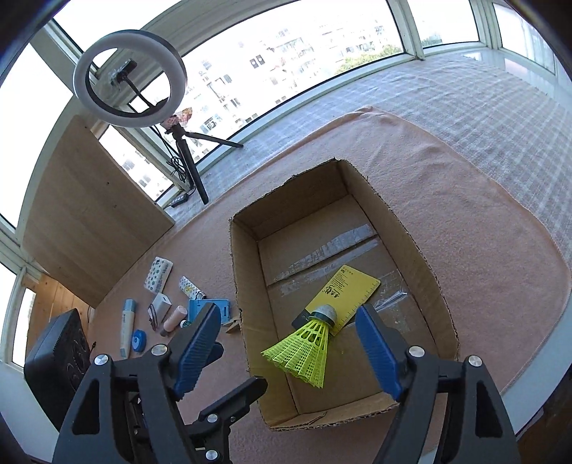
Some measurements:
which one closer to camera, the shuttlecock at (307, 348) or the yellow card at (352, 289)?
The shuttlecock.

How far does the camera sit from the cardboard box at (247, 321)? Roughly is fine.
21 centimeters.

What's the camera depth reading for pixel (307, 383)? Roughly is fine.
20 centimeters.

Work out how far pixel (395, 384) is from the cardboard box at (247, 321). Roughly is fine.
17 centimeters.

